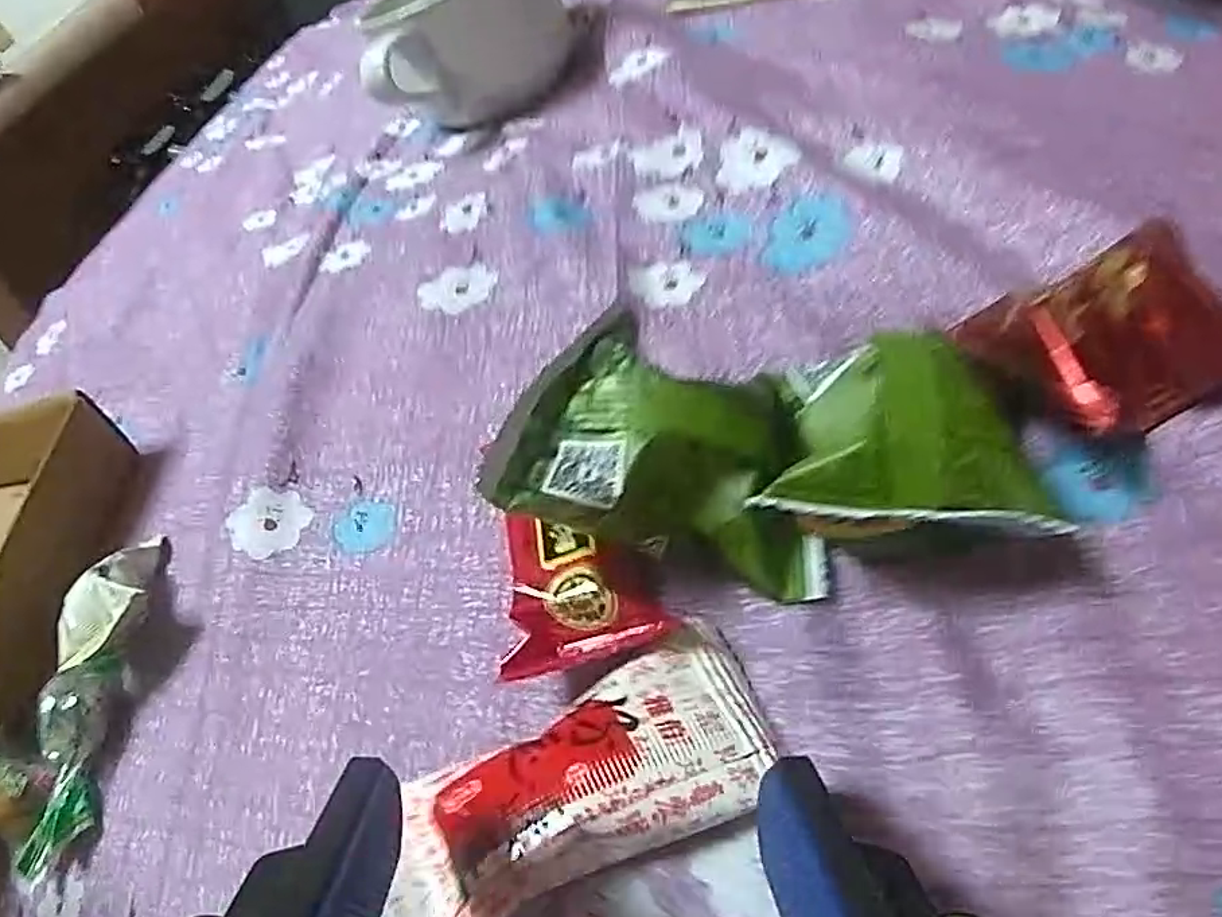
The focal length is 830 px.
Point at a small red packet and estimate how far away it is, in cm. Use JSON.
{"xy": [573, 601], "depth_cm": 14.5}
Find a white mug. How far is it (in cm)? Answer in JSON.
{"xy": [471, 30], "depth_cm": 27.1}
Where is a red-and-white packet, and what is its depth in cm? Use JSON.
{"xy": [584, 796], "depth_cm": 12.5}
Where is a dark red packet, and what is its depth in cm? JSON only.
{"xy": [1123, 334], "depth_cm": 12.2}
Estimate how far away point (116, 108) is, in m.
1.149
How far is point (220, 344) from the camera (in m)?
0.289
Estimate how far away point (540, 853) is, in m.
0.125
